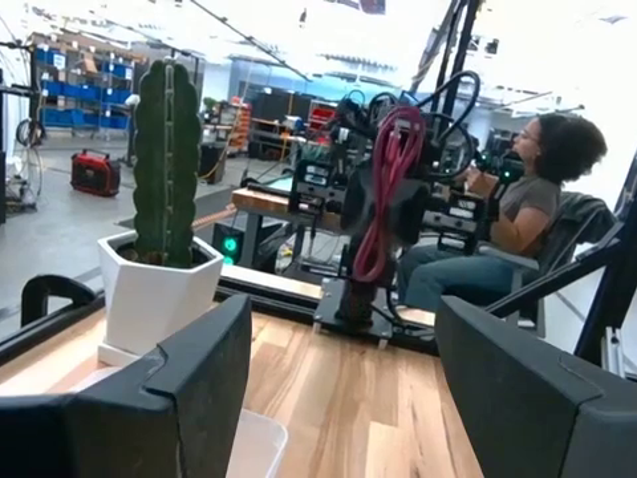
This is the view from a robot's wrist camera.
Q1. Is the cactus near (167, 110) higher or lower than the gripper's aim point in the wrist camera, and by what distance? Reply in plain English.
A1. Should be 31 millimeters up.

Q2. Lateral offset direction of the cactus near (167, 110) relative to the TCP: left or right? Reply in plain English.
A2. Pretty sure it's left.

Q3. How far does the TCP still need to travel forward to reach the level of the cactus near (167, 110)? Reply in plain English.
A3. Around 382 millimeters forward.

